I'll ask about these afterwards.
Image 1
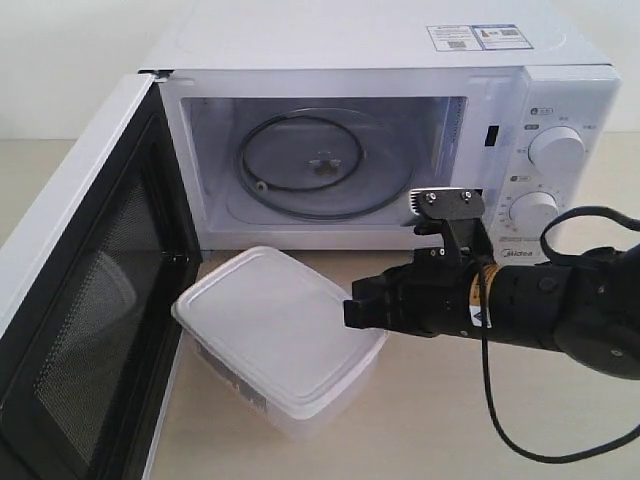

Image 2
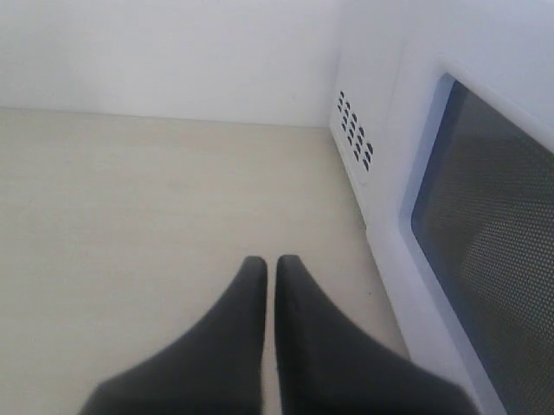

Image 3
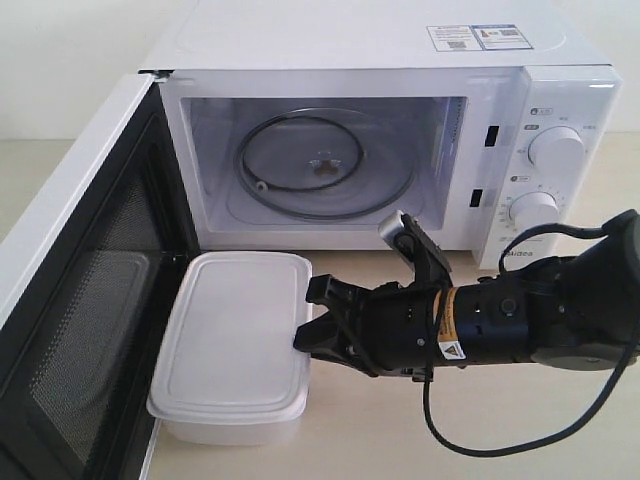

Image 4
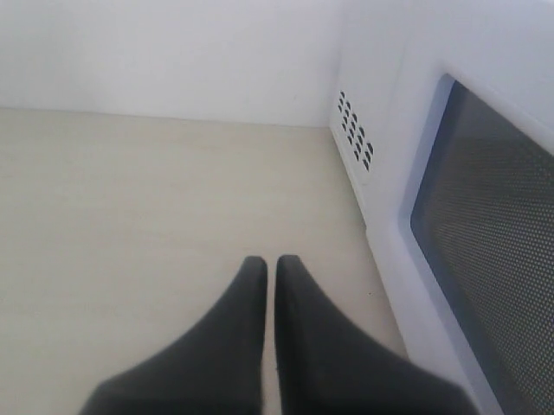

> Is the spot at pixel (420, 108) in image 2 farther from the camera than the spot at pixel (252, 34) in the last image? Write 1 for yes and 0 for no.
0
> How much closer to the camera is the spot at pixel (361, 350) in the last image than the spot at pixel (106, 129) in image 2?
53.4 cm
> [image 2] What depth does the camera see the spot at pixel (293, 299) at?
~8.9 cm
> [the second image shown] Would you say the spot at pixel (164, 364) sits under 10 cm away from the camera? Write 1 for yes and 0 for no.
1
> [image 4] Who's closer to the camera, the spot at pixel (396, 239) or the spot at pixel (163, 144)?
the spot at pixel (396, 239)
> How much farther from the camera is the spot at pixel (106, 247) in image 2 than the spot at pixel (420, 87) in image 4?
6.8 cm
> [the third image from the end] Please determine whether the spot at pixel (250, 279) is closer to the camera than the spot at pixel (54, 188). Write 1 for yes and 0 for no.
1
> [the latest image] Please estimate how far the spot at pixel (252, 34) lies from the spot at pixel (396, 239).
~34.5 cm
